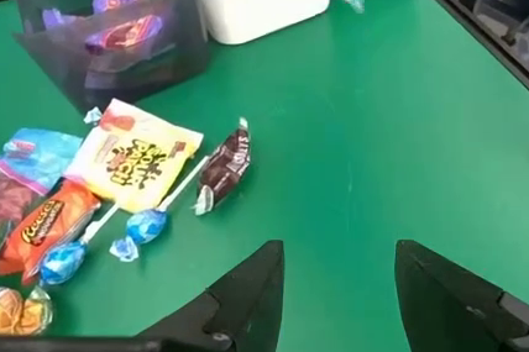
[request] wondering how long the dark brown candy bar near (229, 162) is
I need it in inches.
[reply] Estimated 2.5 inches.
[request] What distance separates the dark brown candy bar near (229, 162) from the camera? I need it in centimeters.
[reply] That's 27.0 centimeters.
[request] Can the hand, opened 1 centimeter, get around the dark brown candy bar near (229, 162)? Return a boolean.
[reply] false
